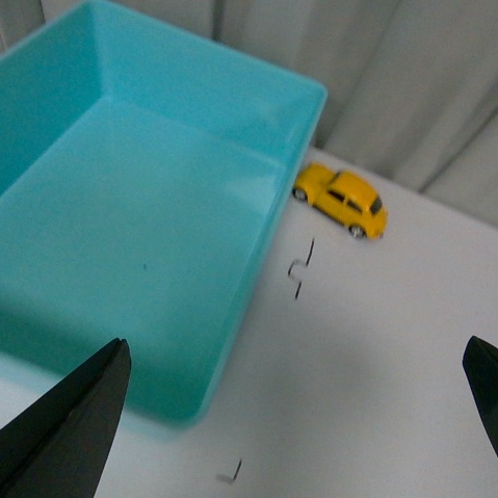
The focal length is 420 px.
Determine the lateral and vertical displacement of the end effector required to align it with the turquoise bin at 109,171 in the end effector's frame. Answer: 14.8 centimeters left, 6.1 centimeters down.
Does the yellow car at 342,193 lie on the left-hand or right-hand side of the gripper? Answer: Right.
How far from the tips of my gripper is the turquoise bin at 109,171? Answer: 35.0 centimeters.
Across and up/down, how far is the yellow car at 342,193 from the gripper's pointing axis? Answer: 7.8 centimeters right, 8.1 centimeters down.
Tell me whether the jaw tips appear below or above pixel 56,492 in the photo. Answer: Above.
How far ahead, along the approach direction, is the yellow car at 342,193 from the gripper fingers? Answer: 29.9 centimeters.
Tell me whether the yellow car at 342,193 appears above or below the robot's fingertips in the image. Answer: Above.
